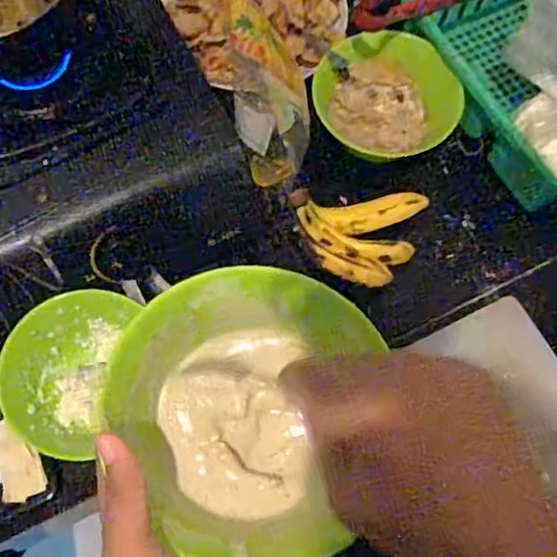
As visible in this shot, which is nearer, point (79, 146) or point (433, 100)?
point (79, 146)

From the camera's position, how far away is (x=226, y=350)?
1.078ft

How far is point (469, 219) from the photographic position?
0.66m

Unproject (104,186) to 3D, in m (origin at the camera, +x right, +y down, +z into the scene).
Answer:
(-0.159, -0.080, 0.535)

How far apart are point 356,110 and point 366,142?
51 millimetres

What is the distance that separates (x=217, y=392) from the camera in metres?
0.33

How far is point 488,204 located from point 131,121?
382mm

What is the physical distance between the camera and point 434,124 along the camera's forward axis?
25.75 inches

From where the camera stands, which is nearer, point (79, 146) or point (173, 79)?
point (79, 146)

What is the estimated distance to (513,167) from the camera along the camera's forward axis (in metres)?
0.63

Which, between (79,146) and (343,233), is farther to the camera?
(343,233)

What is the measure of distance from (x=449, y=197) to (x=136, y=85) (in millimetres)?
350

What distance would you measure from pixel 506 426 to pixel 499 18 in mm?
459

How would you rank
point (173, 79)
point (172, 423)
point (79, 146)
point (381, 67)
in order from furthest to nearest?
point (381, 67) → point (173, 79) → point (79, 146) → point (172, 423)

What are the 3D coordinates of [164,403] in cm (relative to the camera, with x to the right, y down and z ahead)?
(-6.6, 7.2, 32.4)

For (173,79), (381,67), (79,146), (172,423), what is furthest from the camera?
(381,67)

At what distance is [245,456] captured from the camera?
330mm

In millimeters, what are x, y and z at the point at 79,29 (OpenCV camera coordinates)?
(-194, -235, 588)

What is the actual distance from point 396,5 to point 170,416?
0.52m

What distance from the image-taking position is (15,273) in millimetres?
504

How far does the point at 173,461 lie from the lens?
316 mm

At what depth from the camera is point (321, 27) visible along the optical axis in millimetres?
706

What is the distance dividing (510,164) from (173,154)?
0.34 m
